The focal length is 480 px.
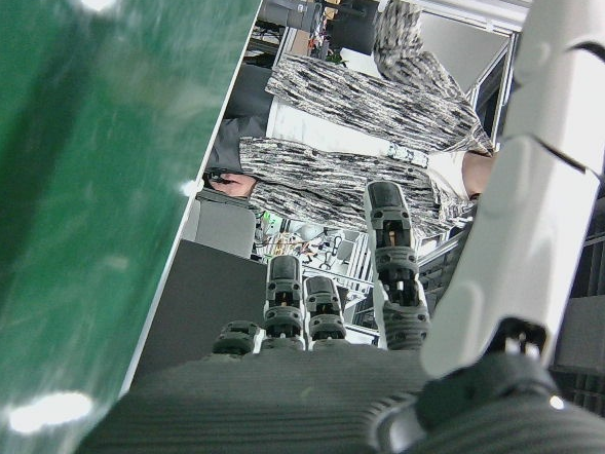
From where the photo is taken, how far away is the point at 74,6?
10.8cm

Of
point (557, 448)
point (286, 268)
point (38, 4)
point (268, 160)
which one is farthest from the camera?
point (268, 160)

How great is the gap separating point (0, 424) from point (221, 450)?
0.275ft

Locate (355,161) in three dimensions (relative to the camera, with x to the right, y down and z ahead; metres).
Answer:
(0.158, -0.194, 1.418)

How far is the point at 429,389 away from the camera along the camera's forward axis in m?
0.086

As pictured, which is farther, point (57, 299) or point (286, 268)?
point (286, 268)

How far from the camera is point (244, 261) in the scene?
0.561 metres

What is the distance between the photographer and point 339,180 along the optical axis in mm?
1412

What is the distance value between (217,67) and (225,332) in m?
0.131

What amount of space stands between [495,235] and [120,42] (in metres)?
0.111

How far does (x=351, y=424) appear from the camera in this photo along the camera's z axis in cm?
8.4

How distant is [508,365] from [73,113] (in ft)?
0.374

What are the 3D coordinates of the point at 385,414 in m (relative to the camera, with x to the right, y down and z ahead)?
(0.015, 0.034, 0.085)

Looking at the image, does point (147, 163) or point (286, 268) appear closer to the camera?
point (147, 163)

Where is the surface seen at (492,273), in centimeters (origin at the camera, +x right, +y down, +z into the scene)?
(3.6, 0.9, 9.1)

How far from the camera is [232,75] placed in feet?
0.913

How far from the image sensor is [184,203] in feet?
0.844

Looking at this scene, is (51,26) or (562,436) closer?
(562,436)

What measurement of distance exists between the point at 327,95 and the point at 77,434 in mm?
1314

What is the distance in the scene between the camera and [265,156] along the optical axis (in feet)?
4.611

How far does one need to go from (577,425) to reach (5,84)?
4.63 inches

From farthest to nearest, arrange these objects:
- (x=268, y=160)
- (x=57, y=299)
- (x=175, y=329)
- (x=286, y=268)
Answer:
(x=268, y=160)
(x=175, y=329)
(x=286, y=268)
(x=57, y=299)

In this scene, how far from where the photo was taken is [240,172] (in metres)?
1.420
